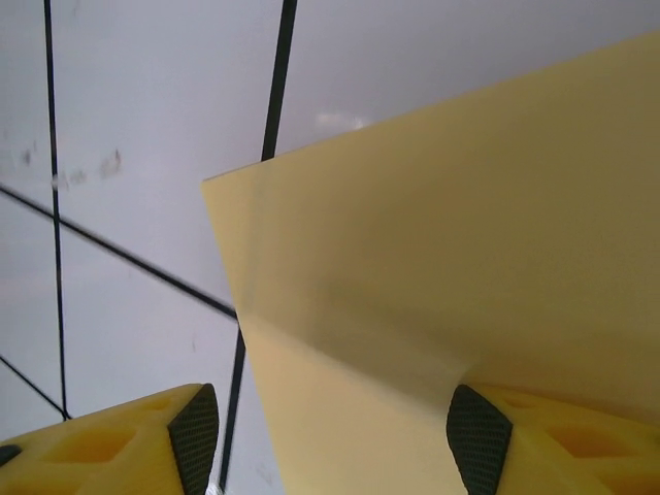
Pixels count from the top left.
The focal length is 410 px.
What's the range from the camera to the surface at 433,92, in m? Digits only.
0.080
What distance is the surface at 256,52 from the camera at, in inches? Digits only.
3.9
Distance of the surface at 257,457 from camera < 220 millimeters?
yes
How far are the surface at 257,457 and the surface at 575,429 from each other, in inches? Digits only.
3.8
